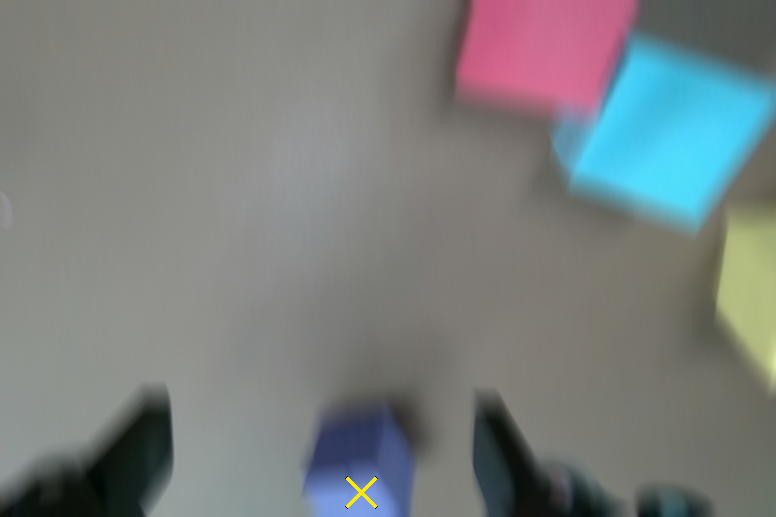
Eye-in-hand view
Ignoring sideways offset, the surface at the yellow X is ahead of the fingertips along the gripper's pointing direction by 0.17 meters.
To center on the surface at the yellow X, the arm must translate right.
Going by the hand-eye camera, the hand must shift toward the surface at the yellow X down.
